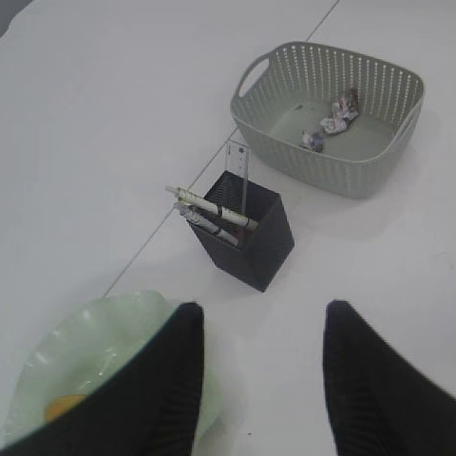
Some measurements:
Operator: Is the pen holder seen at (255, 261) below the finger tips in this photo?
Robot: no
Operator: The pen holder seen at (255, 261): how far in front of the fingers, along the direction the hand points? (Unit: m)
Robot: 0.329
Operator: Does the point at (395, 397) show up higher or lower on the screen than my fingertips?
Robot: lower
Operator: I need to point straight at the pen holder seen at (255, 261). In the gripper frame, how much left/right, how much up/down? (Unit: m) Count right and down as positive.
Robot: (-0.004, 0.147)
